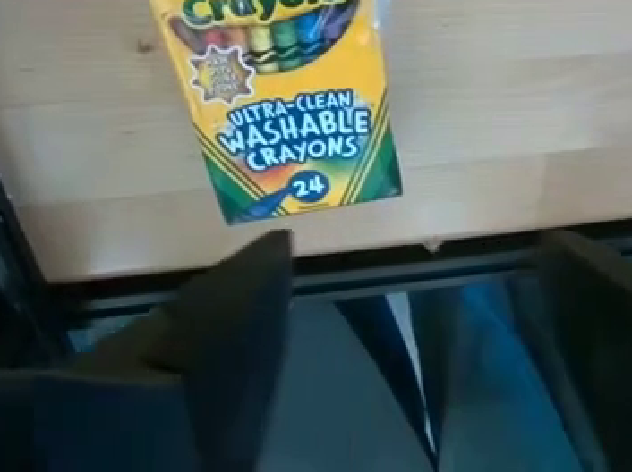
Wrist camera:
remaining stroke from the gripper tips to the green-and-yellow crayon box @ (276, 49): 0.093 m
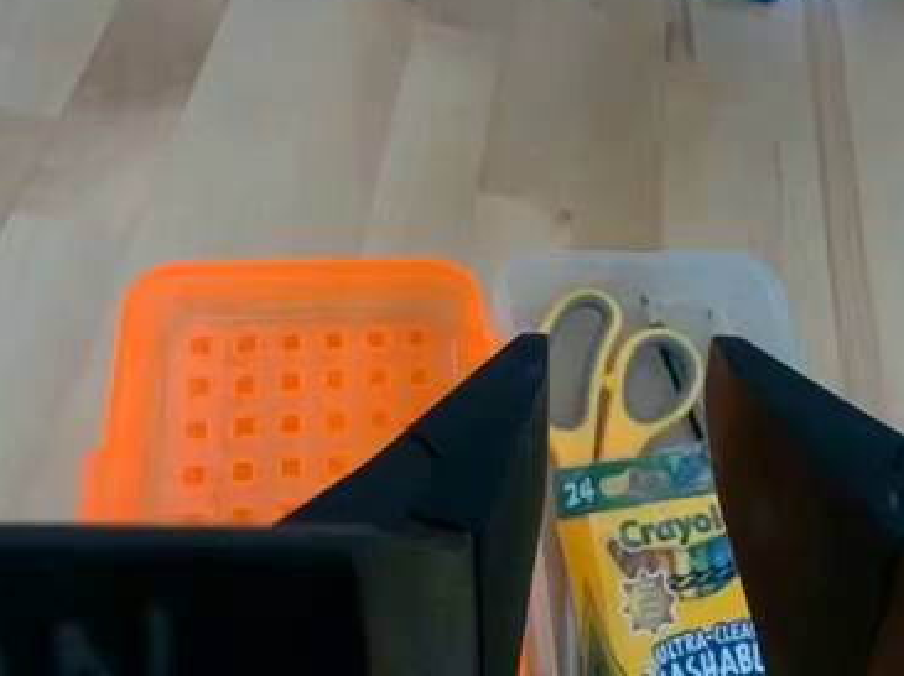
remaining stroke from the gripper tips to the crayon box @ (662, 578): 0.126 m
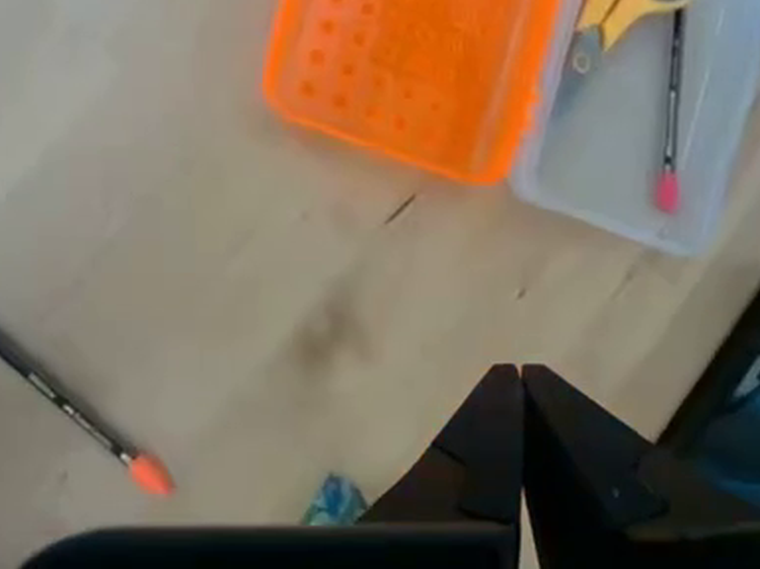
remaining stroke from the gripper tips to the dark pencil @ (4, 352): 0.165 m
